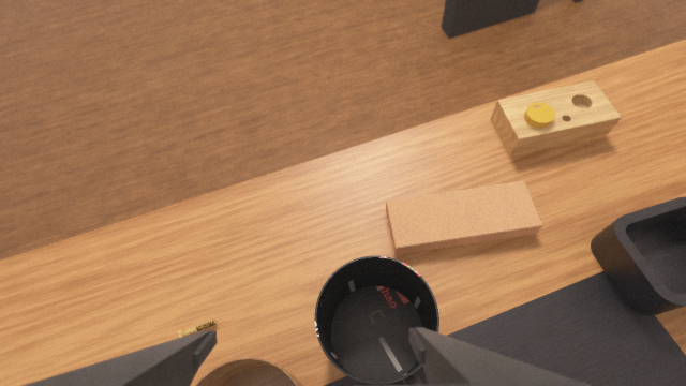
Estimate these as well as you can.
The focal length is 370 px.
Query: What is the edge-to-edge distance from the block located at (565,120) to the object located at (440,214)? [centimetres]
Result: 4.2
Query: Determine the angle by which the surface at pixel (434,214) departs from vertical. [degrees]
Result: 90
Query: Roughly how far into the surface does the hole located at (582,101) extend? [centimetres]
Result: 1.0
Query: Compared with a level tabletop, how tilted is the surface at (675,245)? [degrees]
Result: 0
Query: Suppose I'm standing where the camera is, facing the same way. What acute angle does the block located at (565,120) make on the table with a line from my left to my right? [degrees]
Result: 11
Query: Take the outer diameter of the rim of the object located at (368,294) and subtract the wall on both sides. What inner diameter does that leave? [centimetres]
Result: 8.6
